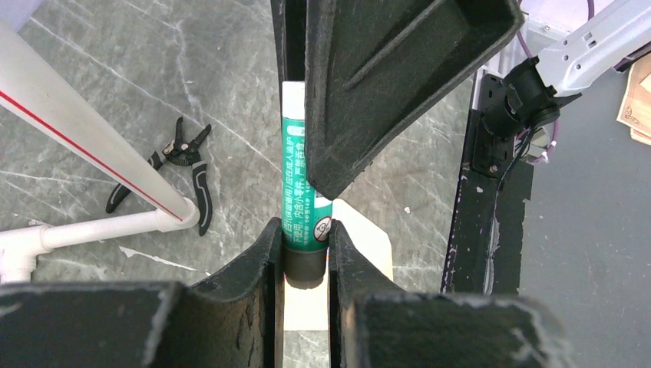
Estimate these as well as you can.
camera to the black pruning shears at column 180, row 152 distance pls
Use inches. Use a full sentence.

In camera coordinates, the black pruning shears at column 180, row 152 has a depth of 18.3 in.

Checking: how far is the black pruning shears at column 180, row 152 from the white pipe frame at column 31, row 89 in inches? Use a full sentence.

The real-world distance between the black pruning shears at column 180, row 152 and the white pipe frame at column 31, row 89 is approximately 13.5 in.

